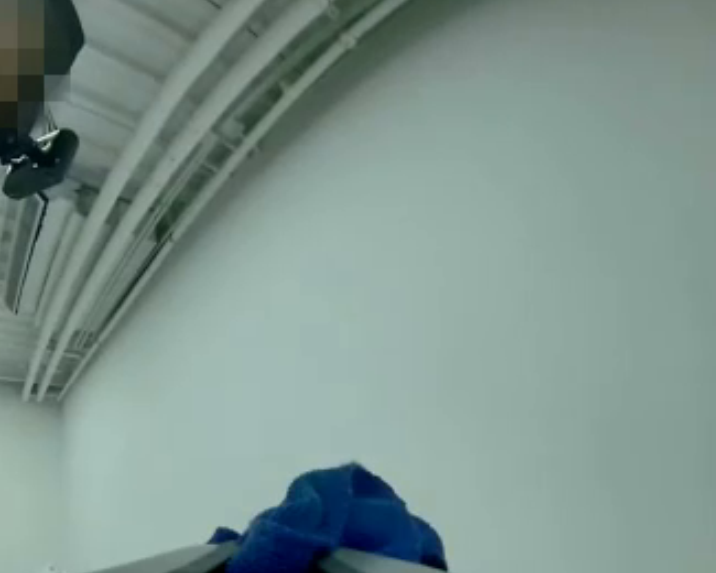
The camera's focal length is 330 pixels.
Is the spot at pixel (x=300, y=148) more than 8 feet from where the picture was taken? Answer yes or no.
No.
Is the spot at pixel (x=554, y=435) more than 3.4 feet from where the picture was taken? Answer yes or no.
No.
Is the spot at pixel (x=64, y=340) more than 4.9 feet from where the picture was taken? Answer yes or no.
Yes.
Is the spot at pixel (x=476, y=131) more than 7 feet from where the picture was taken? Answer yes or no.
No.
